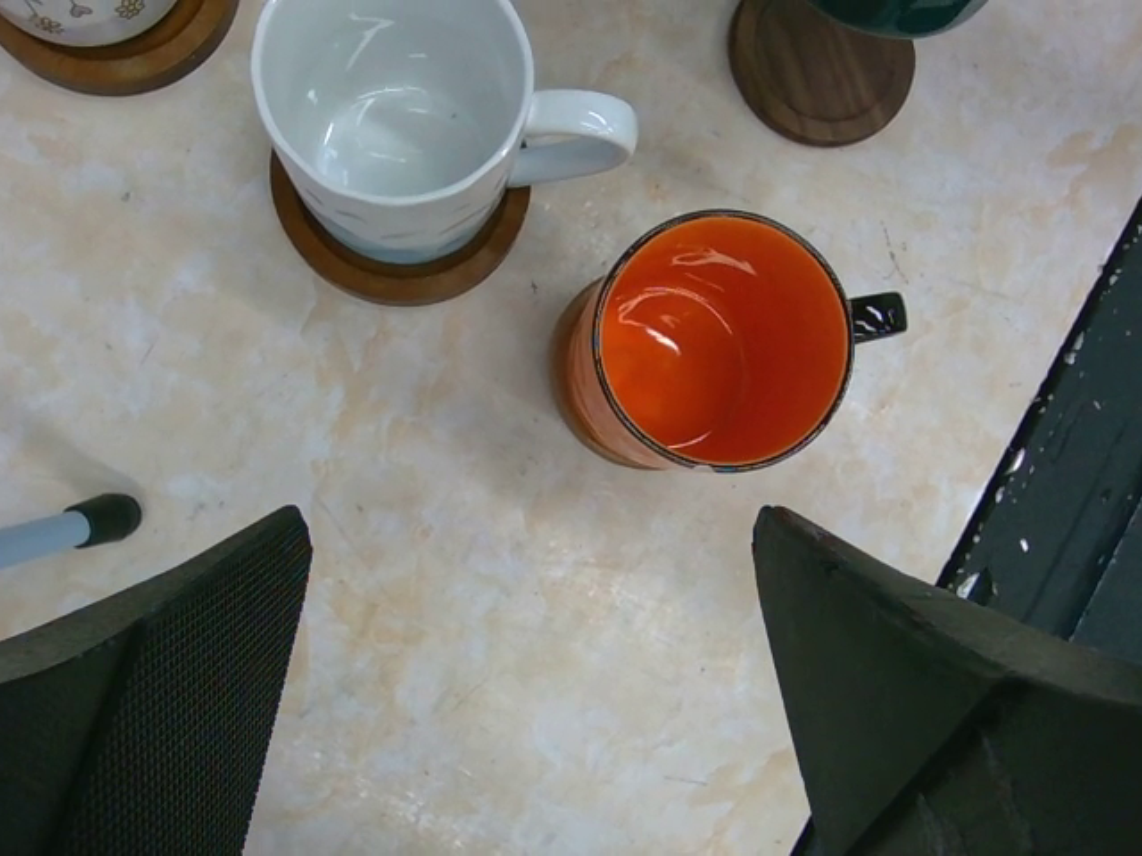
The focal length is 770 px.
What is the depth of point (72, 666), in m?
0.074
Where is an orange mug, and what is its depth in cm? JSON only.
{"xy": [703, 339], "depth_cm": 33.9}
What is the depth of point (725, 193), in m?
0.353
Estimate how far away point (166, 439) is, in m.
0.320
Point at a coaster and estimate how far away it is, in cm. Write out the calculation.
Pixel: (825, 75)
Edges: (729, 44), (898, 108)
Size in the image = √((898 − 729)² + (108 − 44)²) = 181 px
Physical size ≈ 8.5 cm
Depth = focal length × physical size ÷ size in the image = 770 × 8.5 ÷ 181 = 36.2 cm
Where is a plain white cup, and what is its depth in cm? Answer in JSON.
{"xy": [398, 102], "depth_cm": 32.6}
